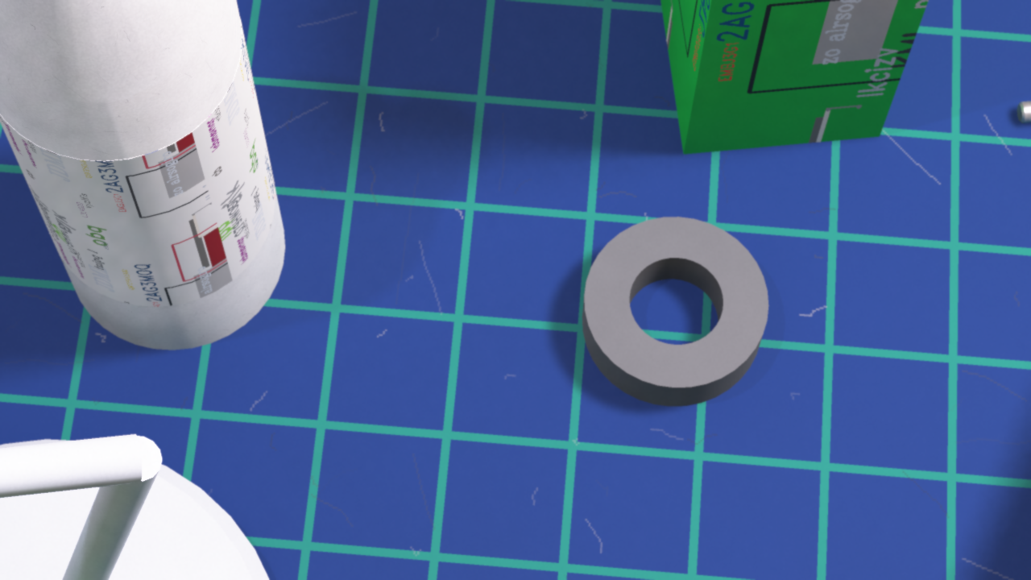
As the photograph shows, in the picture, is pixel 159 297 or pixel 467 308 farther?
pixel 467 308

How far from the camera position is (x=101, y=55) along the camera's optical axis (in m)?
0.597

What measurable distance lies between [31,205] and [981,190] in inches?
13.29

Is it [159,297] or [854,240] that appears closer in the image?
[159,297]

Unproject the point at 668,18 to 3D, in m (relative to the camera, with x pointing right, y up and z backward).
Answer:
(0.055, 0.098, -0.816)

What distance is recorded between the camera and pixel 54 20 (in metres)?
0.588

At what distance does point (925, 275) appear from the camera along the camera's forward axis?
2.599 feet

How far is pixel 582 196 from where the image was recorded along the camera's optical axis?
0.803m

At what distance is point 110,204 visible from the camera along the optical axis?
0.667 m

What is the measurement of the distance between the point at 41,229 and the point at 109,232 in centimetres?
11.7

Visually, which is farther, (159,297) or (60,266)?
(60,266)

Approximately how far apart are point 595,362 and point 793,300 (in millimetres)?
74

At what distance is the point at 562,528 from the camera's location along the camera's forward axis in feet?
2.479

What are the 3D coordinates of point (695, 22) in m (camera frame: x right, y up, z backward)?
(0.060, 0.089, -0.746)

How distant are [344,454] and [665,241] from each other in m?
0.132

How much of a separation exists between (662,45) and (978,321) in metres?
0.152

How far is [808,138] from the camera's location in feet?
2.649

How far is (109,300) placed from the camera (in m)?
0.746

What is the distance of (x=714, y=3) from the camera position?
0.709 metres

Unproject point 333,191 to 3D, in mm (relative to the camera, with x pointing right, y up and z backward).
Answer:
(-65, 35, -802)

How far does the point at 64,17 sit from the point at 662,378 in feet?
0.847
